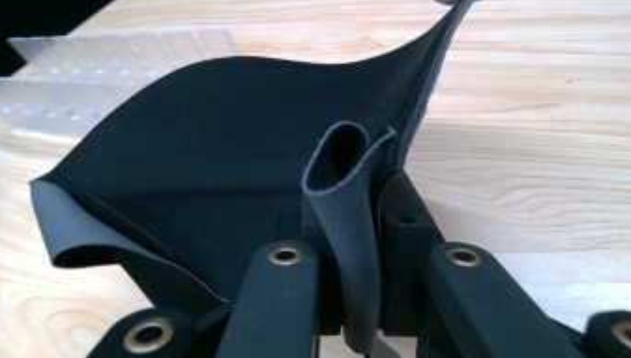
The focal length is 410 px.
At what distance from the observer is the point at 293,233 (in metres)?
0.09

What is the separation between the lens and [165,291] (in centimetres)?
16.7

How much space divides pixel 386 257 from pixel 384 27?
0.33 meters

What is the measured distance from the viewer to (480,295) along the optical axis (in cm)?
6.3

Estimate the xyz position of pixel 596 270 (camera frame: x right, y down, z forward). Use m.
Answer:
(0.123, 0.040, 0.176)

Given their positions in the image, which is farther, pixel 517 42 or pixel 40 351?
pixel 517 42

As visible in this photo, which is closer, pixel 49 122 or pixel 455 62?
pixel 455 62

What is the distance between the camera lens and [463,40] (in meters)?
0.32

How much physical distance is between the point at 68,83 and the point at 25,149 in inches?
5.17

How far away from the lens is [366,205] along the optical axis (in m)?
0.07

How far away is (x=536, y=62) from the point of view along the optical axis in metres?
0.28

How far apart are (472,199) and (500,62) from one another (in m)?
0.12

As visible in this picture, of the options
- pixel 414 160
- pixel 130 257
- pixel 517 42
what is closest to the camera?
pixel 130 257

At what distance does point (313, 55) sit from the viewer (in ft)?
1.20

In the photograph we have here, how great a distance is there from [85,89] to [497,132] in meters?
0.29

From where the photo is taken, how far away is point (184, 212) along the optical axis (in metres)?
0.19

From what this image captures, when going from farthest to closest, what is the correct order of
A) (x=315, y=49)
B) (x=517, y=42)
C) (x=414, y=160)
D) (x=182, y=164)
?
(x=315, y=49), (x=517, y=42), (x=414, y=160), (x=182, y=164)

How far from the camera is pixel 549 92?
25.4 cm

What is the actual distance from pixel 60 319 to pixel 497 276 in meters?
0.26

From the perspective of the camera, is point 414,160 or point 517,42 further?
point 517,42

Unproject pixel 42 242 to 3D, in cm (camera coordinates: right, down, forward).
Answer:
(-19.6, 4.6, 29.1)

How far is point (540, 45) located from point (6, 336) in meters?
0.40

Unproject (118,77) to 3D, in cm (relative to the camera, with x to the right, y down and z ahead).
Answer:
(-18.7, -9.6, 38.6)
